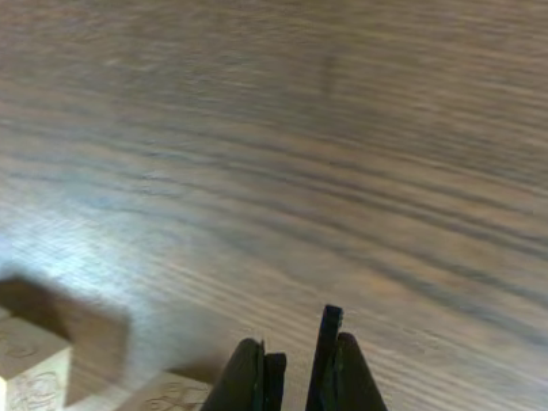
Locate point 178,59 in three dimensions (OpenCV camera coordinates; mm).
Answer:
(-30, -46, 137)

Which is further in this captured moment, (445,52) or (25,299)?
(25,299)

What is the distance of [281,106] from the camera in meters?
0.13

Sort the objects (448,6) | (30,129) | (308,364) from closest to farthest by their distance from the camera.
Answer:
(448,6), (308,364), (30,129)

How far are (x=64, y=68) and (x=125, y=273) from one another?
0.243 ft

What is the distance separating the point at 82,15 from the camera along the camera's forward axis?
146mm

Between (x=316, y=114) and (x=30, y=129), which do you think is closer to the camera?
(x=316, y=114)

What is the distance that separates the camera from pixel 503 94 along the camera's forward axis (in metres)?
0.11

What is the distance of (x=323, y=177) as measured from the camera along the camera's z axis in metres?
0.13

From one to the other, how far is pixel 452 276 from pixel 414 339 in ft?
0.07

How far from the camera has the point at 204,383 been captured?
14.8 cm

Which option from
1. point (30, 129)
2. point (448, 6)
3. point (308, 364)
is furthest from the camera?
point (30, 129)

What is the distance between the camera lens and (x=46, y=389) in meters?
0.15

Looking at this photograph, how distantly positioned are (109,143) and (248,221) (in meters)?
0.06

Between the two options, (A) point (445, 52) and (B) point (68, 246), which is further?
(B) point (68, 246)

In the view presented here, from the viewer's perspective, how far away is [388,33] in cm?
11.7

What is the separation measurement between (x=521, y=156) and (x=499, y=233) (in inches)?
0.80

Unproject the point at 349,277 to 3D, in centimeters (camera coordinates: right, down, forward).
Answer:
(2.2, 2.1, 12.8)

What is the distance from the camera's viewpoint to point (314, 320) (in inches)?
5.23

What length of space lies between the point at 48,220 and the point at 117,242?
31 millimetres

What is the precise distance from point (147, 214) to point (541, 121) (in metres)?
0.12

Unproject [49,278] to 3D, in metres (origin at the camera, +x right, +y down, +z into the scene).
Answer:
(-0.084, 0.027, 0.163)

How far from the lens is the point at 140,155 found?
145 millimetres
